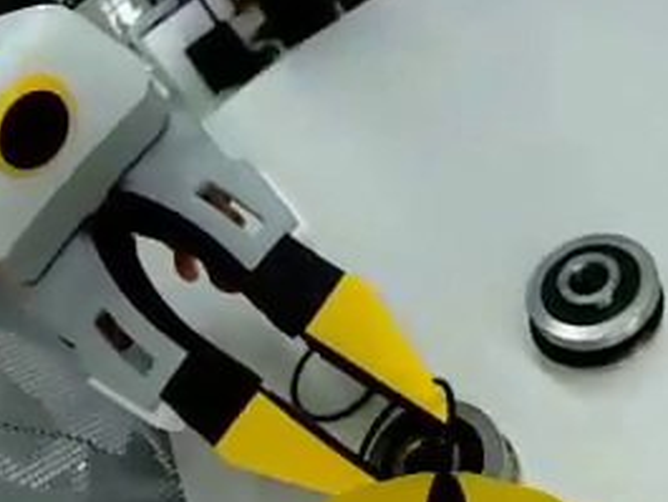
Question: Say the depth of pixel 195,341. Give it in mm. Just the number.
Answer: 150

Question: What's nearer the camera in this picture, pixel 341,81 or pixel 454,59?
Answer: pixel 454,59

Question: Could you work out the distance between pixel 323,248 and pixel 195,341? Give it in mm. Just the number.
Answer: 122

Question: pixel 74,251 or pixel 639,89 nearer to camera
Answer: pixel 74,251

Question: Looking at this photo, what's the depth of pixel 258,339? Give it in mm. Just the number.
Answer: 243

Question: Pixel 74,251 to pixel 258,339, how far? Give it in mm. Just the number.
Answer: 105

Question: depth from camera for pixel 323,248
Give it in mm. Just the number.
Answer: 264

